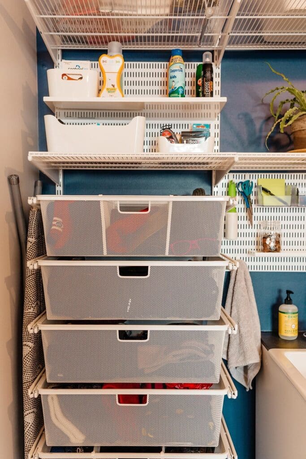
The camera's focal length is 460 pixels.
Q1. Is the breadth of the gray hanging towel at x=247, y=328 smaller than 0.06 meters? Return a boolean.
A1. false

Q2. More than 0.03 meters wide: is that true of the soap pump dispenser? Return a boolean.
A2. true

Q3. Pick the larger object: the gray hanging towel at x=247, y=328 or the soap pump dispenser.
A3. the gray hanging towel

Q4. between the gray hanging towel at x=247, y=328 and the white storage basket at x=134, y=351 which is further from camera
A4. the gray hanging towel

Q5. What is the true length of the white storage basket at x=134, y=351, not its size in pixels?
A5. 0.54 meters

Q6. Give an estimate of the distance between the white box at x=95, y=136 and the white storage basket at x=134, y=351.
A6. 0.68 meters

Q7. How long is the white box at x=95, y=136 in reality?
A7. 0.31 meters

